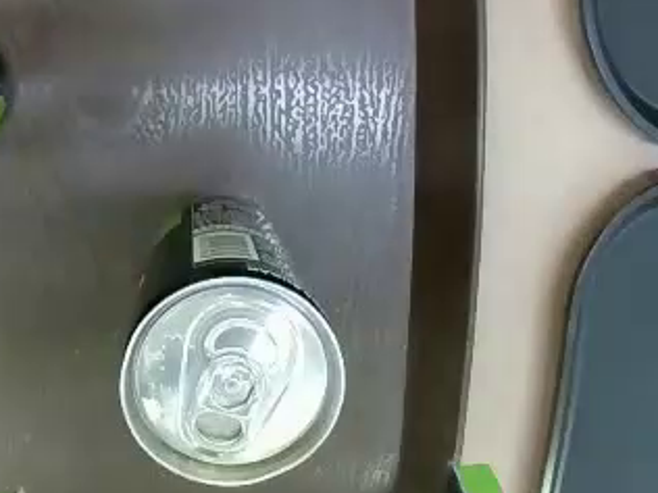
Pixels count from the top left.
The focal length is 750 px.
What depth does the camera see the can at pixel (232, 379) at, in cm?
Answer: about 16.7 cm
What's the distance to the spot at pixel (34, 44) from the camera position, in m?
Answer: about 0.251 m
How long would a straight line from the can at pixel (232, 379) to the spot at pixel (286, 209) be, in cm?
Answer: about 12.3 cm
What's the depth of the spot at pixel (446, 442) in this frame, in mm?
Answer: about 297 mm
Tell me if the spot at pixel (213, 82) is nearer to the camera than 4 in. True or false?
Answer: false
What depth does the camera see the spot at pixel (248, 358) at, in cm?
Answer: about 16.7 cm
